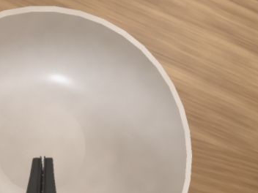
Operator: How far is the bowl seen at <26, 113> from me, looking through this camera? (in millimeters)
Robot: Roughly 193 millimeters from the viewpoint.
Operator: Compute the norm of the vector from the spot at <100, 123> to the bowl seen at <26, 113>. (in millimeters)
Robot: About 52 millimeters.
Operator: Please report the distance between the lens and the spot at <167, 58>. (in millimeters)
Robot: Somewhere near 242 millimeters.
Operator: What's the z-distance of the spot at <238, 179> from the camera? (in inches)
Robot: Looks like 10 inches.
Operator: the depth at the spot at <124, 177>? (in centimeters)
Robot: Looks like 20 centimeters.
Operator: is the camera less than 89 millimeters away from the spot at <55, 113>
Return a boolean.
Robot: false
